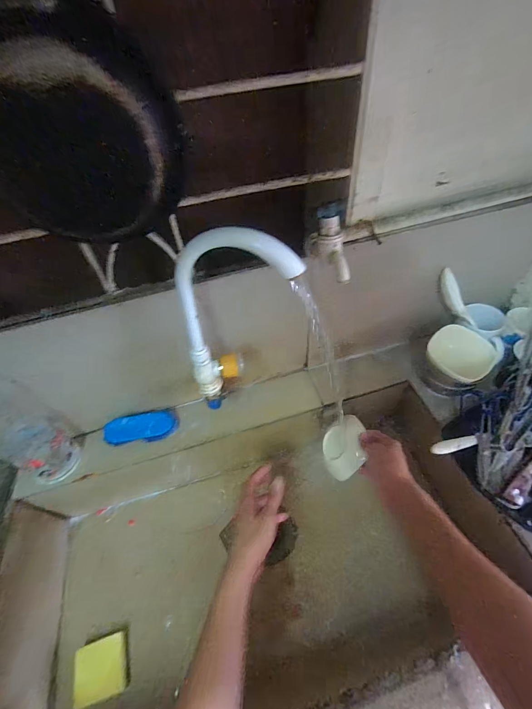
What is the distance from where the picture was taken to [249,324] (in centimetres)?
60.7

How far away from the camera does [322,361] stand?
2.287 feet

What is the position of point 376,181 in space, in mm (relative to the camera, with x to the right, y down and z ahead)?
(160, -249, 461)

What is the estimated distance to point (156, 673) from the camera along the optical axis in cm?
53.8

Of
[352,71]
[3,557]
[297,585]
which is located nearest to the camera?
[352,71]

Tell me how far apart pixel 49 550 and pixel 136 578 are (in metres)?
0.175

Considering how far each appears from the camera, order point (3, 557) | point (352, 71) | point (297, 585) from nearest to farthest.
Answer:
point (352, 71) < point (3, 557) < point (297, 585)

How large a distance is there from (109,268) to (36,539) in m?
0.531

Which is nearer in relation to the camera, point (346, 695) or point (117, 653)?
point (346, 695)

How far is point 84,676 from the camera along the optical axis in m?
0.513

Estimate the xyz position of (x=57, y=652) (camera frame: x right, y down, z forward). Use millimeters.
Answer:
(-359, 514, 550)

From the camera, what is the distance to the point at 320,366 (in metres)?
0.710

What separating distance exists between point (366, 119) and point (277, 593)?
0.770 meters

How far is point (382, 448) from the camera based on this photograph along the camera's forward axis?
50.9 cm

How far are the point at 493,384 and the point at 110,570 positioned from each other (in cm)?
81.8

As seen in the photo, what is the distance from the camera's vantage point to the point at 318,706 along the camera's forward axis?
39.1cm

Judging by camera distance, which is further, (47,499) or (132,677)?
(47,499)

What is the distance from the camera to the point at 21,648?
495mm

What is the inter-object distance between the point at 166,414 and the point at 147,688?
1.454 ft

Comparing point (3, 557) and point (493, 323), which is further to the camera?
point (493, 323)

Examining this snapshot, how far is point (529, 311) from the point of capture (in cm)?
61.3

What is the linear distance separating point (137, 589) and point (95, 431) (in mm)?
310

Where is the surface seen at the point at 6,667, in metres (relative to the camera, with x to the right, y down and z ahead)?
(-0.378, 0.455, 0.465)
